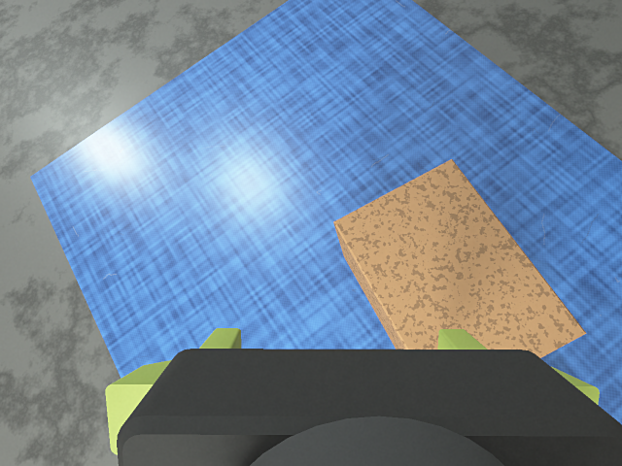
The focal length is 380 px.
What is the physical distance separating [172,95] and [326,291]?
20.2cm

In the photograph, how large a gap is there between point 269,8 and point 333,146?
0.494ft

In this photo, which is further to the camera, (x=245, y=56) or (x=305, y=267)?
(x=245, y=56)

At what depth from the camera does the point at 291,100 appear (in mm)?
282

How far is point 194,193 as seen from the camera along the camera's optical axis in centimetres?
26.9

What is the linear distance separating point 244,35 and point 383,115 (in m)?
0.14

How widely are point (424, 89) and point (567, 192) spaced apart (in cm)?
11.4

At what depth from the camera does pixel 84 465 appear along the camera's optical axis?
0.729 ft

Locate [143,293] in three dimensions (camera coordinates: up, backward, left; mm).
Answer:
(-40, -250, 111)

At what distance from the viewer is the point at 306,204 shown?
0.25m

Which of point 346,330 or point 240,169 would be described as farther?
point 240,169

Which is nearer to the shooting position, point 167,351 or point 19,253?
point 167,351

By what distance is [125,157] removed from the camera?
0.29 metres

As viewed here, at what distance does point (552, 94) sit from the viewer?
25.1 cm

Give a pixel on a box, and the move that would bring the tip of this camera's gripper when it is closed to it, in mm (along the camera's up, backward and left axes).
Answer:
(450, 269), offset (26, -22, -49)

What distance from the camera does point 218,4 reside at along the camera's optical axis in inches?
13.05

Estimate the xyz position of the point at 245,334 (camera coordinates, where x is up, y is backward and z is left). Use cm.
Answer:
(-6.2, -23.0, 4.0)

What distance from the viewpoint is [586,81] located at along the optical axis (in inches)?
9.85
